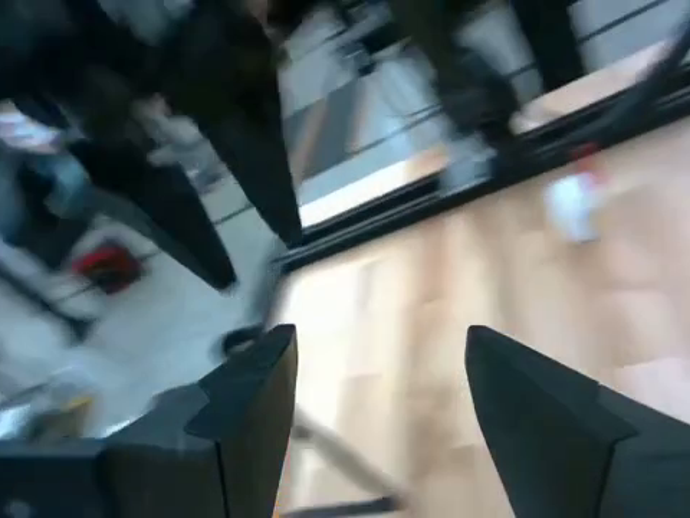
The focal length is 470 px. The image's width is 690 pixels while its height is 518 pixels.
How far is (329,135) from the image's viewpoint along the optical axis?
3.349 metres

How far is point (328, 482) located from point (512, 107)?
0.441 metres

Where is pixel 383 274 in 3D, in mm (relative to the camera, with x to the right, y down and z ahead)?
(48, 19, 594)

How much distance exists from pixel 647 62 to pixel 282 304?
0.569 meters

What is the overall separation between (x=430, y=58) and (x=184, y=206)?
0.363m

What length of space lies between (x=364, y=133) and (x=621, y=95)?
2569mm

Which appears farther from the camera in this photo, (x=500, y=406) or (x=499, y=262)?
(x=499, y=262)

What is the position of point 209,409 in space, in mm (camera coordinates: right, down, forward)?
(-19, 21, 66)

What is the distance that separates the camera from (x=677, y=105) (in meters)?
0.481

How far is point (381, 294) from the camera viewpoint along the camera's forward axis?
569mm

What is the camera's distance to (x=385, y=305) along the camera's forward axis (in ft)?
1.803

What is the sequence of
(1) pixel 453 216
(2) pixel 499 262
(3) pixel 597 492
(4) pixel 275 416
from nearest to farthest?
(3) pixel 597 492, (4) pixel 275 416, (2) pixel 499 262, (1) pixel 453 216

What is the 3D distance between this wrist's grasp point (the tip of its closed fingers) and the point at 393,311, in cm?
43.2

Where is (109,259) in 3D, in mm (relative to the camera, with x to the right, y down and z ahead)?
(-1745, 6, 3421)

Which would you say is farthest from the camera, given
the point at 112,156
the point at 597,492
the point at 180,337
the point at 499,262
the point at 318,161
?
the point at 318,161

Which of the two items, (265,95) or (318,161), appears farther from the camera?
(318,161)

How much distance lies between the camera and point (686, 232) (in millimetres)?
397

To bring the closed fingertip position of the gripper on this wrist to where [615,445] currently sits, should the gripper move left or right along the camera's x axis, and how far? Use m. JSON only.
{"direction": "right", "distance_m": 0.025}

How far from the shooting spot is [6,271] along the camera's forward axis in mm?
3116

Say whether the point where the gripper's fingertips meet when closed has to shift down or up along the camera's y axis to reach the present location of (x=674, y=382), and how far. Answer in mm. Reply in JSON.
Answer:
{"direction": "down", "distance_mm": 66}

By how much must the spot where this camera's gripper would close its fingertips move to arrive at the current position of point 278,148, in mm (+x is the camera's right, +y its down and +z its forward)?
(-35, -63, 75)

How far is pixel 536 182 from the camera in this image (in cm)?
55.1

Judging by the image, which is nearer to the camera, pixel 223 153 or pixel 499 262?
pixel 223 153

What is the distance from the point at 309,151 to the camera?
10.993 feet

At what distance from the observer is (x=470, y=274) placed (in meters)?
0.509

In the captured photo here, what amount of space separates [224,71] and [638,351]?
0.353 m

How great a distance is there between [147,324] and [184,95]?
3.067m
